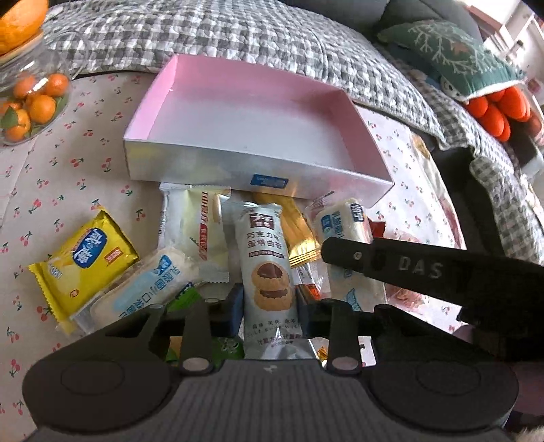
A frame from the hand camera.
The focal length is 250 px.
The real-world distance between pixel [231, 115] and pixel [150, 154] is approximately 14.5 cm.
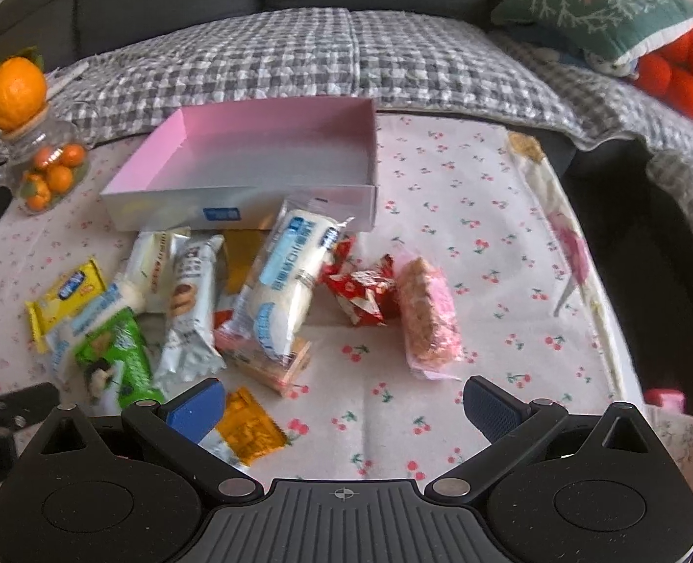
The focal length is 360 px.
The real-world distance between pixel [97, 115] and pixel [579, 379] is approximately 66.9 cm.
